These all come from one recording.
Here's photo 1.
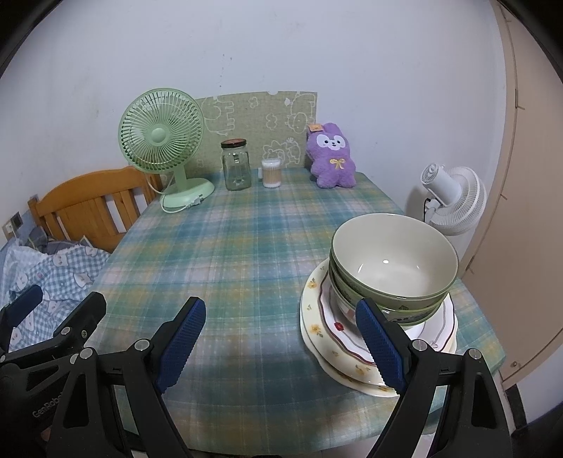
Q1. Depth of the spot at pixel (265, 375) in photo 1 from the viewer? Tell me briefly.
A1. Looks like 20.9 centimeters.

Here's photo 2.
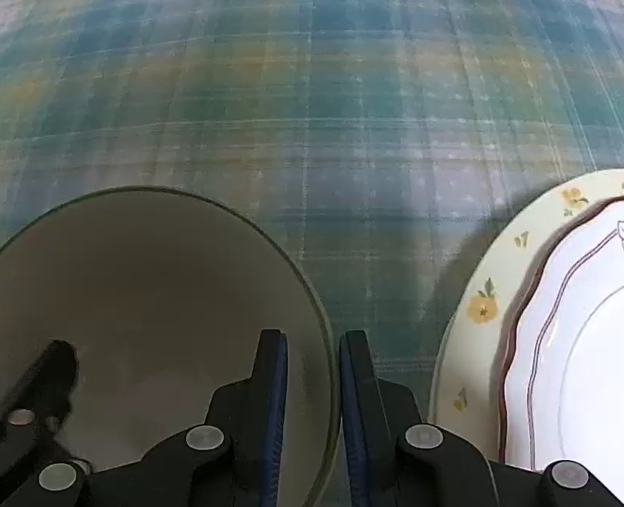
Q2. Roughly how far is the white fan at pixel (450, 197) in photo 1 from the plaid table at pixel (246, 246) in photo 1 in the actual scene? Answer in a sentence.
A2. That's roughly 71.4 centimeters.

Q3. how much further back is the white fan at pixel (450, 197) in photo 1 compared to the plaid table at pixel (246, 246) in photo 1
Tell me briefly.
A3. Close to 18.9 centimeters.

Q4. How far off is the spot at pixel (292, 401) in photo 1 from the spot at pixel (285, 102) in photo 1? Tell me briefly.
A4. About 71.8 centimeters, straight-line.

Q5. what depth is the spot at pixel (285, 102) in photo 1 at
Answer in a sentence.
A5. I'd estimate 57.8 centimeters.

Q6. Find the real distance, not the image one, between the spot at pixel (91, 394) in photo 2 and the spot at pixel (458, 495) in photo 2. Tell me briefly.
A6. Approximately 13.4 centimeters.

